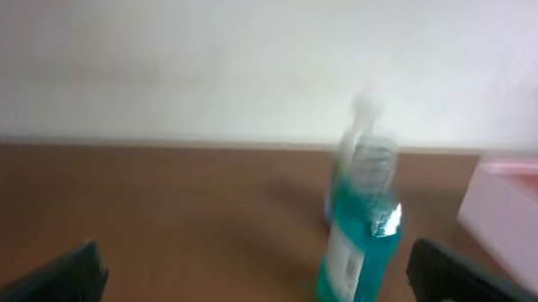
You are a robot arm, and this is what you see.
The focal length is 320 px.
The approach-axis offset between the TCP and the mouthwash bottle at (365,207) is 12.2 centimetres.
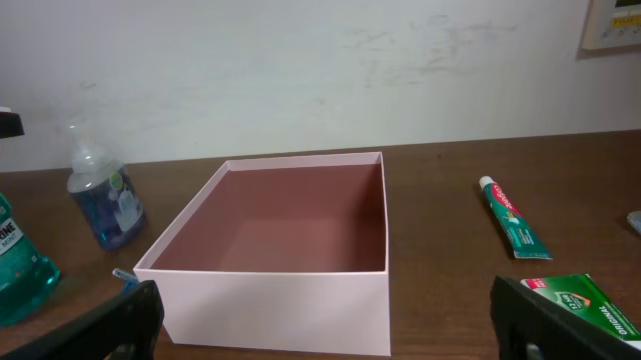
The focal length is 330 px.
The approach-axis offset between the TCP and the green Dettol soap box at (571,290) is 12.5 centimetres.
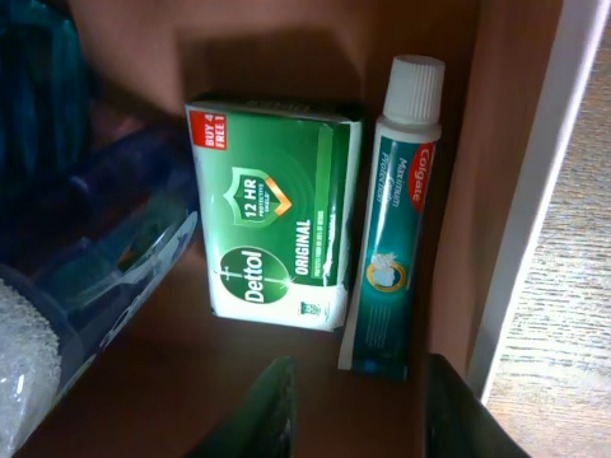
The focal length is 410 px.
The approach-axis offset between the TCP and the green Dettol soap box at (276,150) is 5.7 centimetres.
